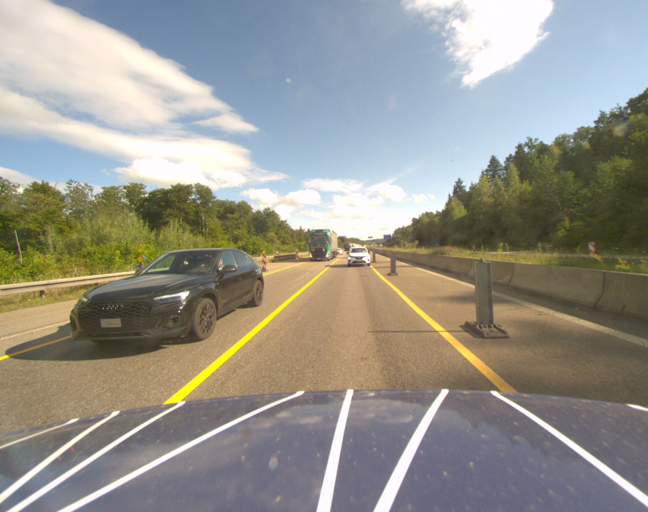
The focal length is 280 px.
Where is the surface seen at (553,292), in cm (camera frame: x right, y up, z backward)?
(624, -100, -702)

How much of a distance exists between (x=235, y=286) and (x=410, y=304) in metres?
4.65

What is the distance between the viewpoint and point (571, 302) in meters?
6.33

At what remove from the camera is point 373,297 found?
9121 millimetres

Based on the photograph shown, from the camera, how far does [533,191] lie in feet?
128

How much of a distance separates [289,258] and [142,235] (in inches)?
717

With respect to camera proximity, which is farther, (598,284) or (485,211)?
(485,211)

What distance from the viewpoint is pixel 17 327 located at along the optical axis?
7.56 metres

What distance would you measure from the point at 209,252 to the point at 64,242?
44.1 ft

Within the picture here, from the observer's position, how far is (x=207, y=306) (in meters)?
5.54

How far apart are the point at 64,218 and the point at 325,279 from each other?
5086 cm

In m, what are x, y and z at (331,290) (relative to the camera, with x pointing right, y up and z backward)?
(0.36, -1.35, -11.26)

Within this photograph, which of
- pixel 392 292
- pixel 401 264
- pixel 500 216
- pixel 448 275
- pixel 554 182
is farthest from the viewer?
pixel 500 216

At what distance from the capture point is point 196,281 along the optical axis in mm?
5749

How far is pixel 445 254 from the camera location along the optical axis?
17594 mm

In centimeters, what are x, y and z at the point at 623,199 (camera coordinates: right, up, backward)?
(3177, 597, -2652)

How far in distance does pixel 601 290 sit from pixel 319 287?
896 centimetres

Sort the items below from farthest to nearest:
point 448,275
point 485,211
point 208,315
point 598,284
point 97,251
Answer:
point 485,211, point 97,251, point 448,275, point 598,284, point 208,315

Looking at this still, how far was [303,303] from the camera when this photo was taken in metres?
8.65

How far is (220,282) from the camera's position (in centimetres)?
591

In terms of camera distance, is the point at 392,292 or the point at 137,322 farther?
the point at 392,292

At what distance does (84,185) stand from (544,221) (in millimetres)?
77641

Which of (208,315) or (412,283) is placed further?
(412,283)
